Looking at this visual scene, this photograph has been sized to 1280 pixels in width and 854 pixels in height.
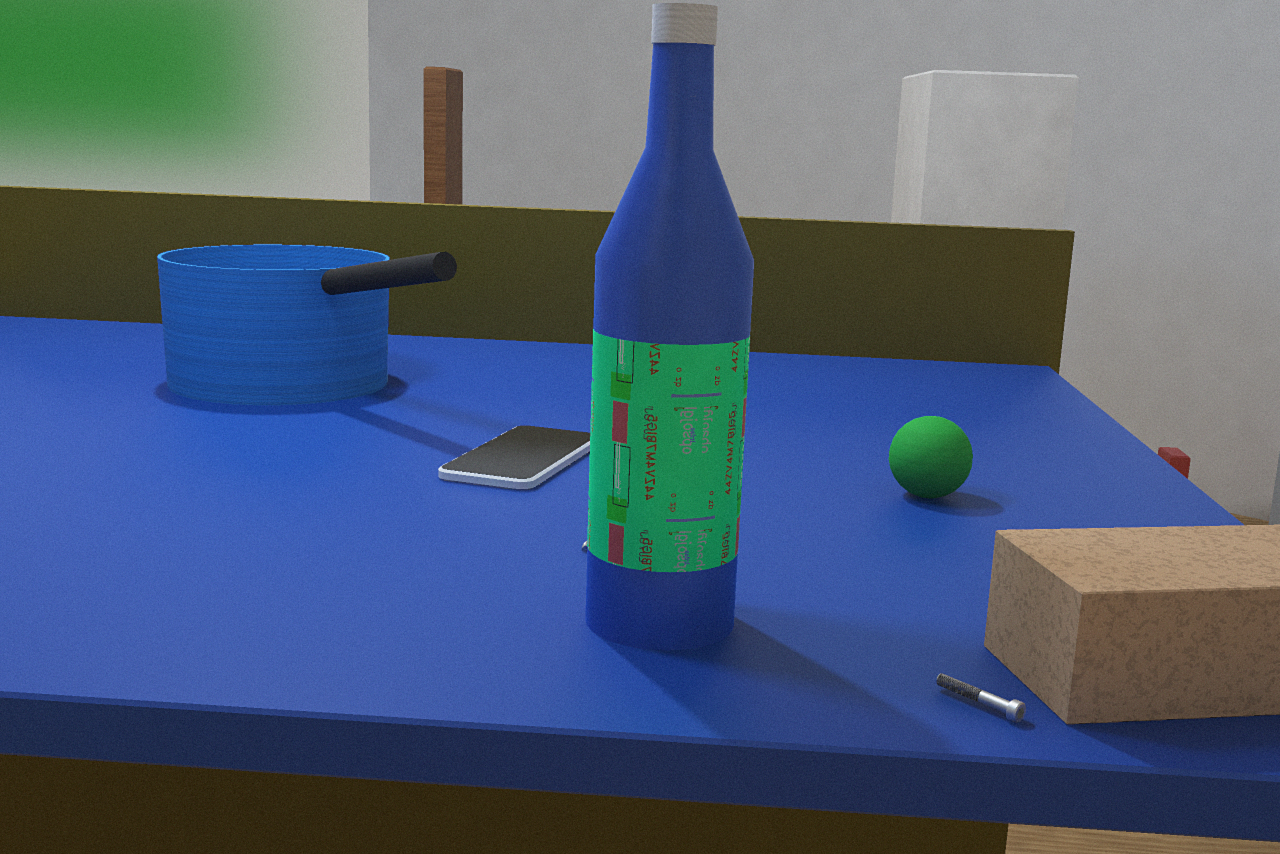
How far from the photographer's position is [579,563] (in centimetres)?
75.6

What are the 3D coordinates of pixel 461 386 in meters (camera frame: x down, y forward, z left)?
(-0.037, 1.219, 0.165)

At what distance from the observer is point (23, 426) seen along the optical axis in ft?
3.34

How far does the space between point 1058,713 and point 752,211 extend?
13.783 ft

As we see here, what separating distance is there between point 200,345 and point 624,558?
2.014ft

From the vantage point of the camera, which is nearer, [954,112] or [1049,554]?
[1049,554]

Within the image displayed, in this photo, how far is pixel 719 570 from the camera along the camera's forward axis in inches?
25.26

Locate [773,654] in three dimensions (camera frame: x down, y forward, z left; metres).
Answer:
(0.110, 0.639, -0.065)

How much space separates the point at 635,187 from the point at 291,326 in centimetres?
57.2

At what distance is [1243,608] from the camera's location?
57.5 centimetres

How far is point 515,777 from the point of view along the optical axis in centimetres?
56.0

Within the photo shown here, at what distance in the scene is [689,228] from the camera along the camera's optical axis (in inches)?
23.58

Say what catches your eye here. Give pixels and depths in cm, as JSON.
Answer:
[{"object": "bolt", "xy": [984, 697], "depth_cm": 58.5}, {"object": "pot", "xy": [282, 320], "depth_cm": 110.0}]

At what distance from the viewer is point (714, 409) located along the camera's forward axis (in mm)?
617

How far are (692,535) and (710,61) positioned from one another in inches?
8.67

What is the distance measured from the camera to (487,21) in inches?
214.06

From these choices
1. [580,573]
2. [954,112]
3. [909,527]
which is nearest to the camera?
[580,573]

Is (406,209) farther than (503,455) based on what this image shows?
Yes
